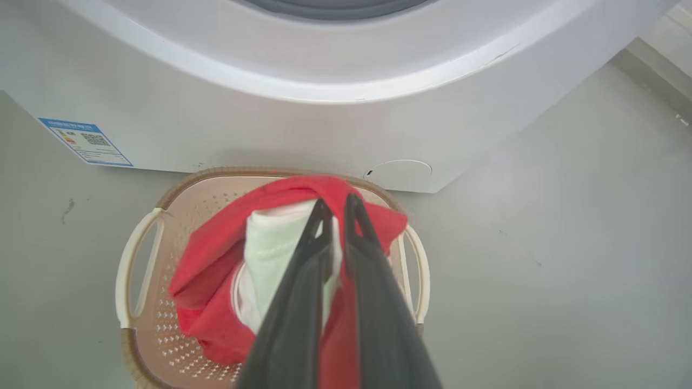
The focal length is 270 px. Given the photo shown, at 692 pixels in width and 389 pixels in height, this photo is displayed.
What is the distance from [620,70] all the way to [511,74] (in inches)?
53.32

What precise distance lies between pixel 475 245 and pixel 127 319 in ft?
1.816

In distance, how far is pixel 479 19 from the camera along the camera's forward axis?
0.237 metres

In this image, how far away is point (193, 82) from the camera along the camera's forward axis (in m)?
0.269

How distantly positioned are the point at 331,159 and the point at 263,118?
0.124 m

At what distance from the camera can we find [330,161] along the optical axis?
413 millimetres

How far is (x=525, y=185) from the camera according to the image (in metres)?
0.644

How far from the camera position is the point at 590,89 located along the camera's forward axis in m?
0.927

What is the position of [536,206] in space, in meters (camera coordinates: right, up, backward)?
(0.455, -0.044, -0.623)

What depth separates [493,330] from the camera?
0.466 m

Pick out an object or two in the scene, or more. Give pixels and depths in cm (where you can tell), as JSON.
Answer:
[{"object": "basket", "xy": [186, 202], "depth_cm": 32.4}, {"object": "red jersey", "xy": [214, 254]}]

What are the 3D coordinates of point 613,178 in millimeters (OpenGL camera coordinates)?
(778, 27, -737)

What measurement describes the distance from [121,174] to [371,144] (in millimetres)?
417

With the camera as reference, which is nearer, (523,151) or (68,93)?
(68,93)

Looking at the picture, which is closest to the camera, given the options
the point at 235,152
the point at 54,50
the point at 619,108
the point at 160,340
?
the point at 54,50

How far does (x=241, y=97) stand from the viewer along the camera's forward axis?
11.40 inches

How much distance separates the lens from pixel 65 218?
0.395 m

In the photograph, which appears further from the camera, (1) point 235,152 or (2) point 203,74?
(1) point 235,152
